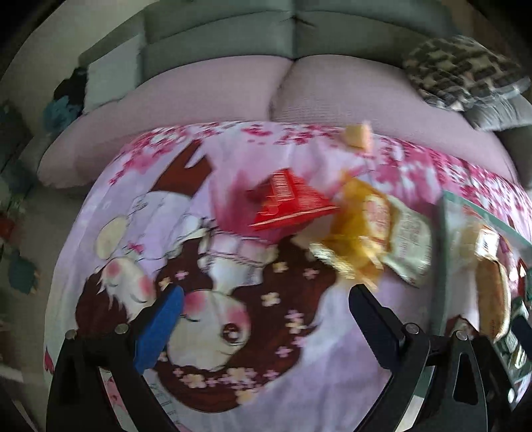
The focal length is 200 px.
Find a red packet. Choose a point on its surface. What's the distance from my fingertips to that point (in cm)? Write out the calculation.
Where the fingertips would meet: pixel (264, 281), depth: about 13.1 cm
Red packet: pixel (291, 203), depth: about 17.2 cm
Ahead = object depth - fingertip depth = 17.2 - 13.1 = 4.1 cm
Right of the fingertips: about 2.2 cm
Down from the fingertips: about -5.6 cm
Distance = sqrt(ahead^2 + right^2 + down^2) = sqrt(4.1^2 + 2.2^2 + (-5.6)^2) = 7.3 cm
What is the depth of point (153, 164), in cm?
27.5
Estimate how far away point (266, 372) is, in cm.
14.4
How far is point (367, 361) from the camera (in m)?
0.14
